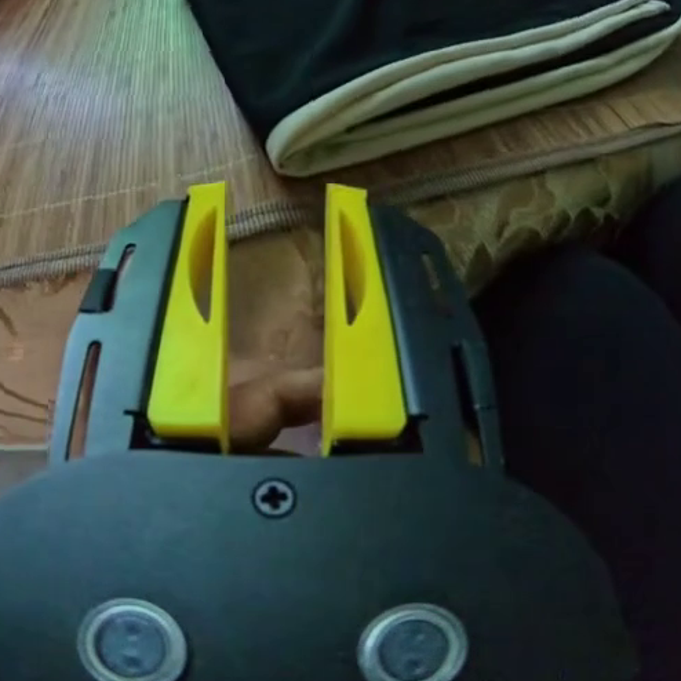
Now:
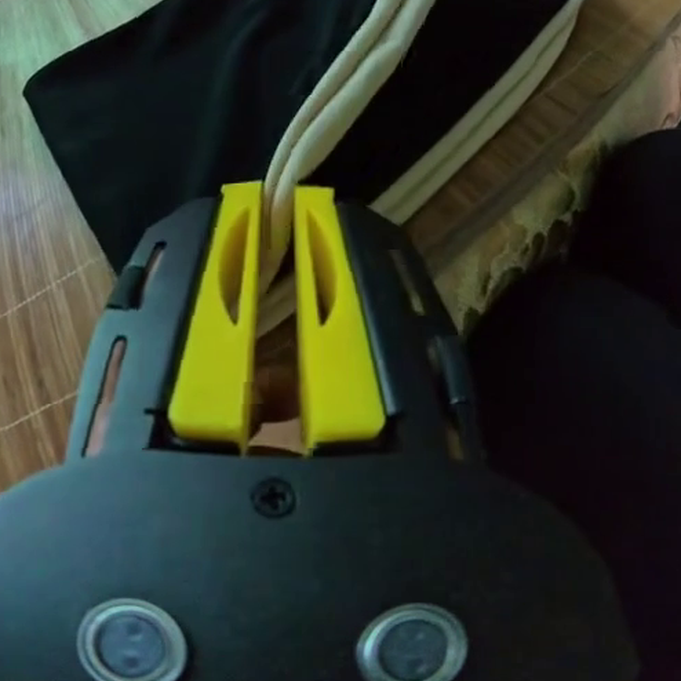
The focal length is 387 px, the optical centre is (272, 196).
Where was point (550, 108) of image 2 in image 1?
[607, 114]
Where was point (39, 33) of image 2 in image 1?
out of view
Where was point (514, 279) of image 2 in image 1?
[531, 241]
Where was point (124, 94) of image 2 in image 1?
out of view
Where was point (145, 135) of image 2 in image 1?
[249, 28]
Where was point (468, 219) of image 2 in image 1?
[500, 164]
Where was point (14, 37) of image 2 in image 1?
out of view
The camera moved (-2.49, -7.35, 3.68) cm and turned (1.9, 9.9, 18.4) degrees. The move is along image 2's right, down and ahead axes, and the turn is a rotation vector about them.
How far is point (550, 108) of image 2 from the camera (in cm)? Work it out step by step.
Match in image 1: (607, 114)
Lens distortion: too large to triangulate
Depth ≈ 28.3 cm
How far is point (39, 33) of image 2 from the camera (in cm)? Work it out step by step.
Match in image 1: out of view, so can't triangulate
Depth ≈ 49.6 cm
